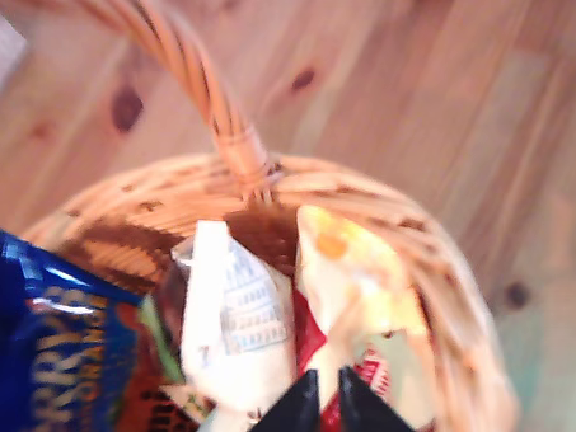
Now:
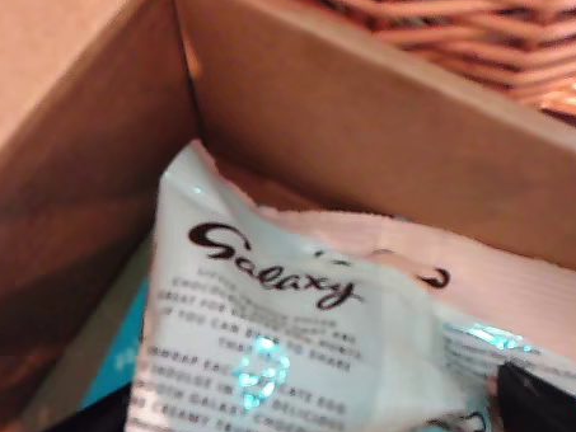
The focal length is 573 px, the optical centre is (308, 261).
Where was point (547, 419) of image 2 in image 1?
on the gripper
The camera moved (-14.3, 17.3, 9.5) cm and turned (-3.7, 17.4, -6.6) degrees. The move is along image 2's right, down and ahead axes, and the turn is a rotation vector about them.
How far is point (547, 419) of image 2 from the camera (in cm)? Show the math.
In image 1: it moves with the camera, so can't triangulate
Depth by eye ≈ 10.7 cm
